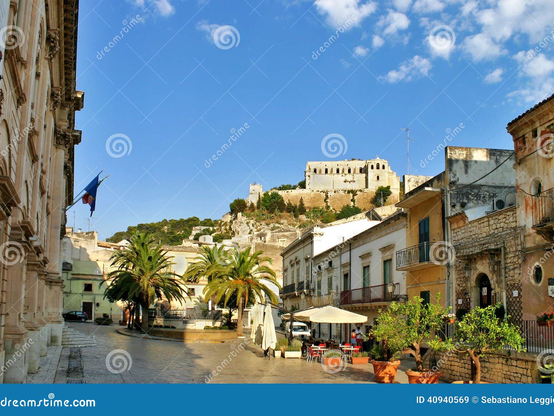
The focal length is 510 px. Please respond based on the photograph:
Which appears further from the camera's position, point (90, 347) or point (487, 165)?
point (90, 347)

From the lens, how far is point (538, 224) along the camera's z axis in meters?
13.1

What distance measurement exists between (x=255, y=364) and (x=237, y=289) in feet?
50.1

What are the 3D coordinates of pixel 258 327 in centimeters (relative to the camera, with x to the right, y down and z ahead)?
(-88, 565, 2432)

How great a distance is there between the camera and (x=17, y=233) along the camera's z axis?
1113 cm

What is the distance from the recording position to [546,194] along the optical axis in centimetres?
1321

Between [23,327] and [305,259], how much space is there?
28356 millimetres

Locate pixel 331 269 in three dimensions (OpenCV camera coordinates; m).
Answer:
(3.54, 4.03, 33.47)

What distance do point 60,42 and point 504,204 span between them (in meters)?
16.7

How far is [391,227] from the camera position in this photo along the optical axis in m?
24.1

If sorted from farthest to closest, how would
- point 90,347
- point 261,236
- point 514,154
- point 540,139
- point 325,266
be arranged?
point 261,236
point 325,266
point 90,347
point 514,154
point 540,139

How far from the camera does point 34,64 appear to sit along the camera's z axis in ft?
38.9

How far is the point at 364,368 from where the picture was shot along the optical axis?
59.5ft

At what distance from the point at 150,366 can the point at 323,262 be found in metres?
19.9

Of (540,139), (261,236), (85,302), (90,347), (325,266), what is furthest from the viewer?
(261,236)

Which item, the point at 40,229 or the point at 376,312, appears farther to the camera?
the point at 376,312

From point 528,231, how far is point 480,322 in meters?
4.31

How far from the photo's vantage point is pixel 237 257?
1407 inches

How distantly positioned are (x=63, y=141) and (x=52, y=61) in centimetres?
562

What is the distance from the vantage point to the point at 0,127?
855cm

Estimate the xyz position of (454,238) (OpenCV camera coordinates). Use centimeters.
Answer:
(631, 109, 1824)

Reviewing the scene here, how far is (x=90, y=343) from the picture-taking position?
25459 mm
